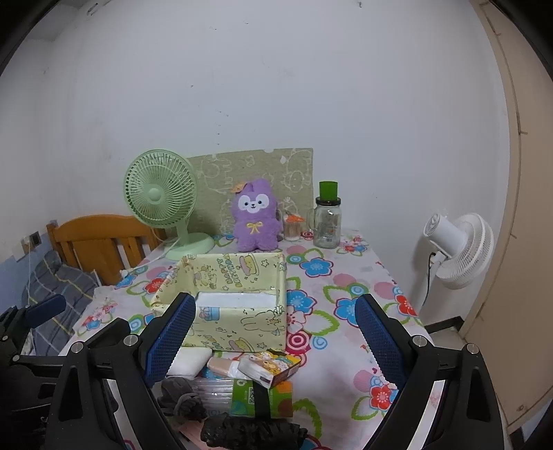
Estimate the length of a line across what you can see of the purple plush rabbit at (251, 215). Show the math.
Real size ~ 12.5 cm
Edge pixels: (234, 217), (275, 213)
Size in pixels = sqrt((275 - 234)**2 + (217 - 213)**2) = 41 px
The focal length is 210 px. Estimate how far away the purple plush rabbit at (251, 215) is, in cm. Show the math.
Depth = focal length * real size / size in pixels = 210 * 12.5 / 41 = 64.0 cm
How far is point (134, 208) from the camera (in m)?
0.495
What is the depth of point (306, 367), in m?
0.265
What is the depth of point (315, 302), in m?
0.402
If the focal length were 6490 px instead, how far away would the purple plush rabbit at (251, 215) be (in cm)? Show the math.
Depth = focal length * real size / size in pixels = 6490 * 12.5 / 41 = 1978.7 cm
